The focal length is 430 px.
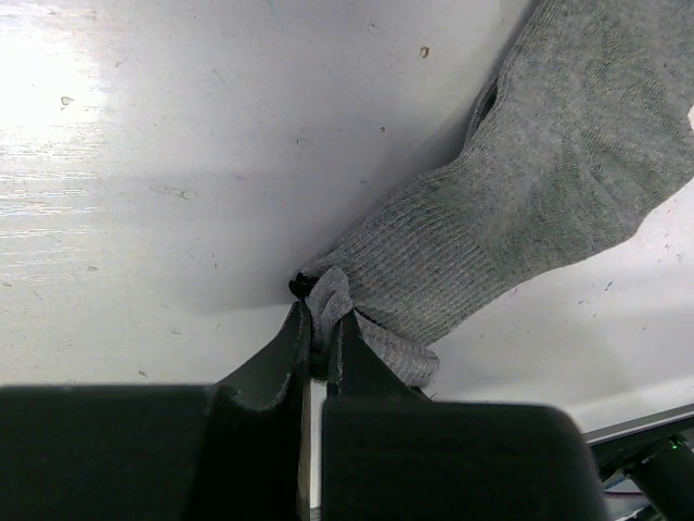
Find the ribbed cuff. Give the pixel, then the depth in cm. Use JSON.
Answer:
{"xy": [357, 277], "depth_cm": 15.1}

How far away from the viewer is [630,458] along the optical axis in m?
0.415

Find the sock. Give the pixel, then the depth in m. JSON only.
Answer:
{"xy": [542, 185], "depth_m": 0.146}

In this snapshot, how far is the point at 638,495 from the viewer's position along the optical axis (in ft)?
1.451

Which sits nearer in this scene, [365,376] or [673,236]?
[365,376]

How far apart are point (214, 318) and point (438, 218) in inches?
3.38

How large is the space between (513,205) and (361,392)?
10.2cm

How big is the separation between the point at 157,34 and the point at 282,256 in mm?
72

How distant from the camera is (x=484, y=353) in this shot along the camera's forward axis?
0.222m

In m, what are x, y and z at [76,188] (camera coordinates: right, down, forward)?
(-0.069, -0.019, 0.107)

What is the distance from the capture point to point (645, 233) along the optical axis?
0.197 m

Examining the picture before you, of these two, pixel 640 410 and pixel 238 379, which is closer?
pixel 238 379

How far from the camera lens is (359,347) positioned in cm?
10.2

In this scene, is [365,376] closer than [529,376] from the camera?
Yes

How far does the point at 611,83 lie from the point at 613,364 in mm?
221

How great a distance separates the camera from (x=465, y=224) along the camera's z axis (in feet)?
0.491

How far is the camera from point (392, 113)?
0.395 feet

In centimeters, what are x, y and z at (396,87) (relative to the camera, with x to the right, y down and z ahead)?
(1.4, -4.8, 11.6)

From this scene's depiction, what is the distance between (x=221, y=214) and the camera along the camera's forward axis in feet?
0.409
